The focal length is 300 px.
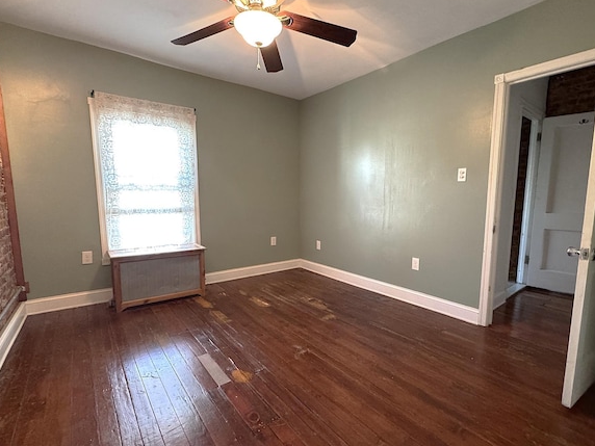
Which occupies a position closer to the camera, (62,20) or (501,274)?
(62,20)

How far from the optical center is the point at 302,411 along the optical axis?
5.05 ft

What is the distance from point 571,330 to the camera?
148cm

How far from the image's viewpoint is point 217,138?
3.70 meters

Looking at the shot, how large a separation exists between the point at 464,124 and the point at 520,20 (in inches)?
30.1

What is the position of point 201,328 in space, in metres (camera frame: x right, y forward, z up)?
(-0.81, 2.54, -0.89)

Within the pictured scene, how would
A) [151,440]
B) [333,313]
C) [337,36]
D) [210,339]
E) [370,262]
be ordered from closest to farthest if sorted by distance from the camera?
[151,440], [337,36], [210,339], [333,313], [370,262]

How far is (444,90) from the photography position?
2653 millimetres

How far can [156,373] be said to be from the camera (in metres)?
1.91

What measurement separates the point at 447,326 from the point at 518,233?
6.80 ft

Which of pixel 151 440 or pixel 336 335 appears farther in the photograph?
pixel 336 335

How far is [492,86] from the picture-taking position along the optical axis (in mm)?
2336

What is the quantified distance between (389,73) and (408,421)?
3.07 m

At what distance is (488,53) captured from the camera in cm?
235

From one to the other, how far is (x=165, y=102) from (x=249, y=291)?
2.27m

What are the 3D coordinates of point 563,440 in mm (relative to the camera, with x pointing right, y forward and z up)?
(1228, 1299, -1005)

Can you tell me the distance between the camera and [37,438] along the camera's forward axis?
55.0 inches

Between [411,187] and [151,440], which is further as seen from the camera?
[411,187]

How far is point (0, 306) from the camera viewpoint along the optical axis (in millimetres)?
2271

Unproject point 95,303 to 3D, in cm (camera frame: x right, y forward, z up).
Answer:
(-202, 306, -81)

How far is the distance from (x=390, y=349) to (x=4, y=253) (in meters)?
3.11

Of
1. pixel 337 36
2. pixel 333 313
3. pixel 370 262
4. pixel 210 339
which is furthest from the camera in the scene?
pixel 370 262

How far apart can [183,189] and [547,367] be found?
11.9 ft
